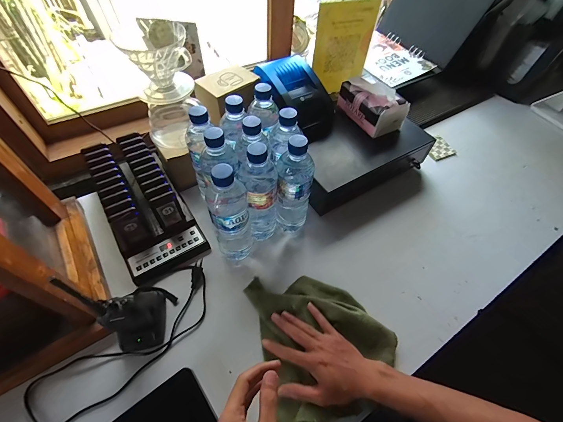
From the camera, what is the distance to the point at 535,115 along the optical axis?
34.75 inches

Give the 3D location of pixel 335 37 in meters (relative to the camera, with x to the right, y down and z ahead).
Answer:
(0.120, -0.390, 0.622)

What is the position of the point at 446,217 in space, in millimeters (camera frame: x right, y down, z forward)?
(386, 15, 648)

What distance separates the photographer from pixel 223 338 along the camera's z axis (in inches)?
18.25

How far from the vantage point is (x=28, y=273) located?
330 mm

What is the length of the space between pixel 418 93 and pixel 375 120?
384 millimetres

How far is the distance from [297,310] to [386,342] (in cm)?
15.5

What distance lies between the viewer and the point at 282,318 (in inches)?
18.67

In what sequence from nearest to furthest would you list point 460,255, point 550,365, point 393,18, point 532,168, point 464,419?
point 464,419, point 460,255, point 532,168, point 393,18, point 550,365

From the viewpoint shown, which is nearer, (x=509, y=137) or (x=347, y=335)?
(x=347, y=335)

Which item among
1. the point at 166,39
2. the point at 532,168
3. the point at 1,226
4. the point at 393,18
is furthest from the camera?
the point at 393,18

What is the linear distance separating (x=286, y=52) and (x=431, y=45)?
49.2 cm

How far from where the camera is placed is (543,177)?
0.752m

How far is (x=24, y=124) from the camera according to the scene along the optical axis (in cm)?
57.1

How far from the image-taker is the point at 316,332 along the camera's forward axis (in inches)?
18.04

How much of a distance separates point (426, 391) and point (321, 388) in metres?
0.143

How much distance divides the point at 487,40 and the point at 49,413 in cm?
136.1

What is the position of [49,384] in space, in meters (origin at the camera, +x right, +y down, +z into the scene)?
(-0.348, 0.260, 0.416)

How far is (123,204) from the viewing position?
19.20 inches

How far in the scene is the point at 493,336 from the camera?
156.5 cm

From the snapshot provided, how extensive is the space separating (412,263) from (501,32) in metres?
0.819

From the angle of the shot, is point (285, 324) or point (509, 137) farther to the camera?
point (509, 137)

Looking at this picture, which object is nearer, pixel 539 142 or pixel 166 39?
pixel 166 39
